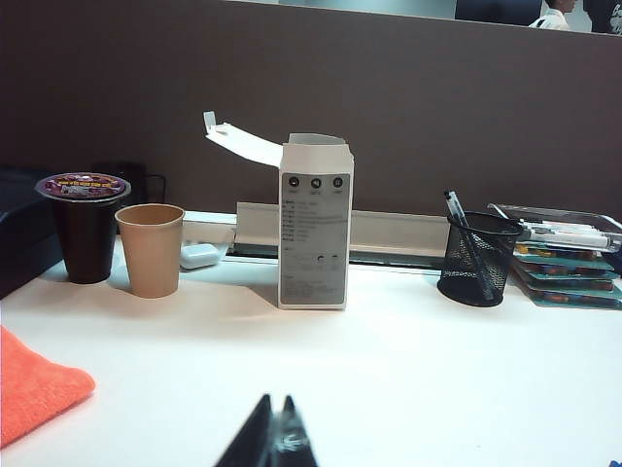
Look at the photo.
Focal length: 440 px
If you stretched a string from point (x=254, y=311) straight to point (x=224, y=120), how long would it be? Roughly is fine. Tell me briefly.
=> Point (x=254, y=311) and point (x=224, y=120) sit about 338 mm from each other.
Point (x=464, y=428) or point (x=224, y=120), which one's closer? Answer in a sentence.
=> In the depth comparison of point (x=224, y=120) and point (x=464, y=428), the closer one is point (x=464, y=428).
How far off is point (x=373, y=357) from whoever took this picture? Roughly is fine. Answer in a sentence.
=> Seen from the camera, point (x=373, y=357) lies at a depth of 438 mm.
